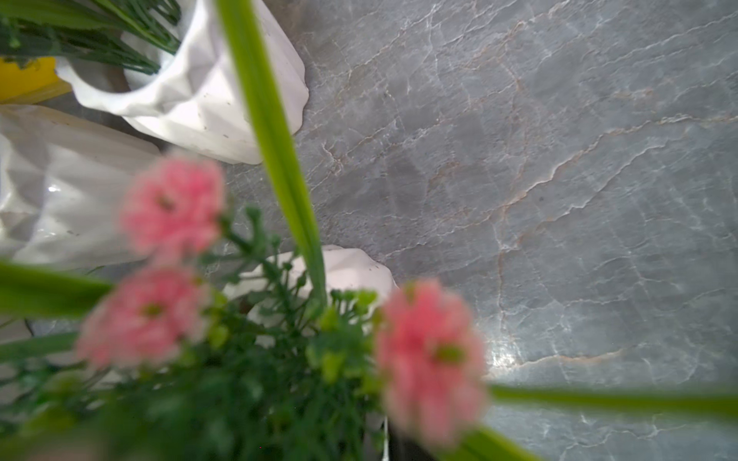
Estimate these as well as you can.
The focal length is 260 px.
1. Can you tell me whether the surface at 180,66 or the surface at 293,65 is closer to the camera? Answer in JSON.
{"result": "surface at 180,66"}
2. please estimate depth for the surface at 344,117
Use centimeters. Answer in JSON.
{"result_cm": 17.1}
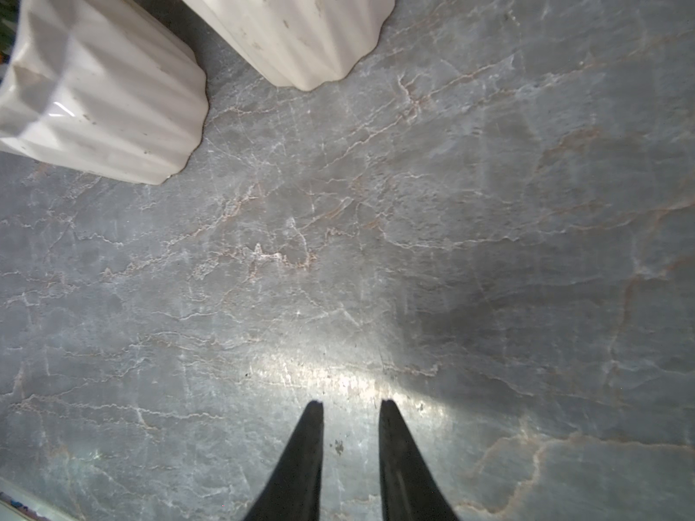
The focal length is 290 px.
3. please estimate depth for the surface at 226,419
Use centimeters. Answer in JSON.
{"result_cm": 17.5}
